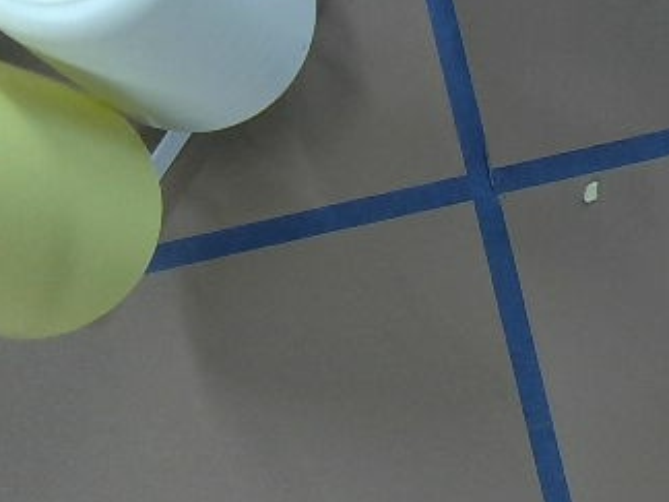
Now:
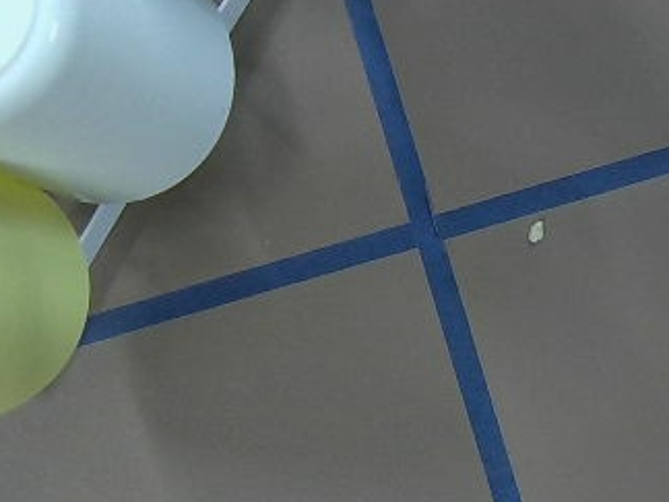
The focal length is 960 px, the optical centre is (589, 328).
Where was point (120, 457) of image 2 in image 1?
[169, 388]
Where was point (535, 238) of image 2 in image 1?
[589, 198]
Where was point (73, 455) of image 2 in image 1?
[123, 383]
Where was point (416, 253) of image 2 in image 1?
[471, 205]
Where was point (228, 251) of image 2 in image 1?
[286, 192]
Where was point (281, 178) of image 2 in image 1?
[343, 124]
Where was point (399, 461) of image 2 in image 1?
[442, 410]
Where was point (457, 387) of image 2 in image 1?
[503, 340]
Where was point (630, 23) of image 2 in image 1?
out of view
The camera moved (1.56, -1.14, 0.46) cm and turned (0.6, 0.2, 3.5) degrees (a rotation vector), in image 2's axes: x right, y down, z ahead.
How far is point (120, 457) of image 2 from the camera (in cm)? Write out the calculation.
Same point in image 1: (169, 388)
Lens distortion: small
Corrected for the turn = (169, 388) rotated by (-0.6, -0.2, -3.5) degrees = (169, 424)
Shift in x = 169 - 120 = 49 px
Pixels from centre = 169 - 589 = -420 px
Depth = (focal length * move right - pixels from centre * move ahead) / shift = (960 * 1.56 - (-420) * 0.46) / 49 = (1497.6 - (-193.2)) / 49 = 1690.8 / 49 = 34.5 cm
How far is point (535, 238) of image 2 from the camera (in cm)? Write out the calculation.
Same point in image 1: (589, 198)
Lens distortion: small
Corrected for the turn = (589, 198) rotated by (-0.6, -0.2, -3.5) degrees = (578, 209)
Shift in x = 578 - 535 = 43 px
Pixels from centre = 578 - 589 = -11 px
Depth = (focal length * move right - pixels from centre * move ahead) / shift = (960 * 1.56 - (-11) * 0.46) / 43 = (1497.6 - (-5.06)) / 43 = 1502.66 / 43 = 34.9 cm
